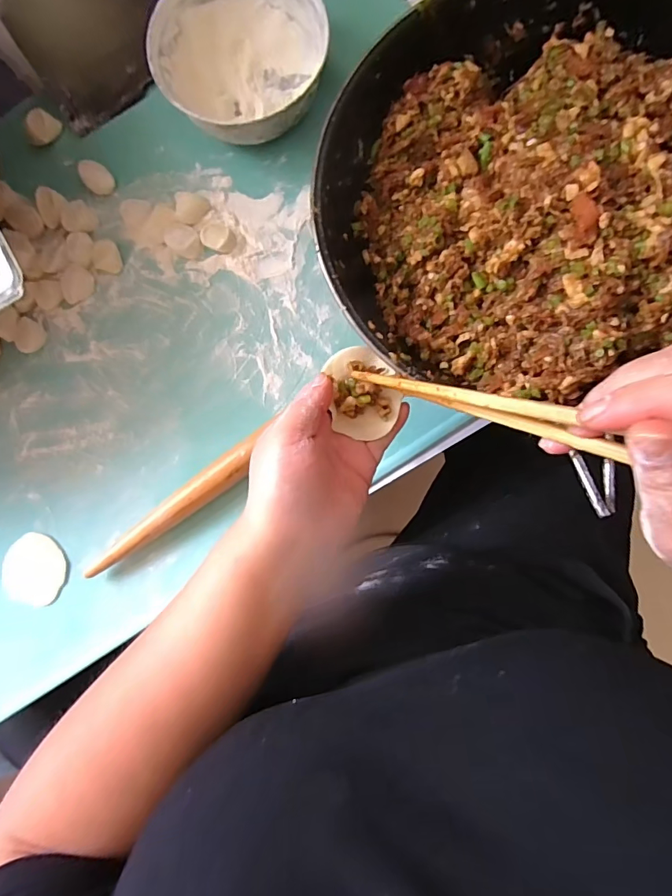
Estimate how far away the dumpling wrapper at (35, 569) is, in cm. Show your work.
Edges: (35, 532), (35, 607)
Physical size ≈ 6.7 cm
Size in pixels = 607 − 532 = 75 px
Focal length ≈ 450 px
Depth = focal length × physical size / size in pixels = 450 × 6.7 / 75 = 40.2 cm
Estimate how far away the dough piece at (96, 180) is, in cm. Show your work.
Edges: (79, 161), (112, 193)
Physical size ≈ 4.2 cm
Size in pixels = √((112 − 79)² + (193 − 161)²) = 46 px
Depth = focal length × physical size / size in pixels = 450 × 4.2 / 46 = 41.1 cm
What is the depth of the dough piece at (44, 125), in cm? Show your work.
Edges: (41, 108), (41, 147)
Physical size ≈ 3.7 cm
Size in pixels = 147 − 108 = 39 px
Depth = focal length × physical size / size in pixels = 450 × 3.7 / 39 = 42.7 cm
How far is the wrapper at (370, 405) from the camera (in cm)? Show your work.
Edges: (362, 346), (362, 441)
Physical size ≈ 6.3 cm
Size in pixels = 441 − 346 = 95 px
Depth = focal length × physical size / size in pixels = 450 × 6.3 / 95 = 29.8 cm
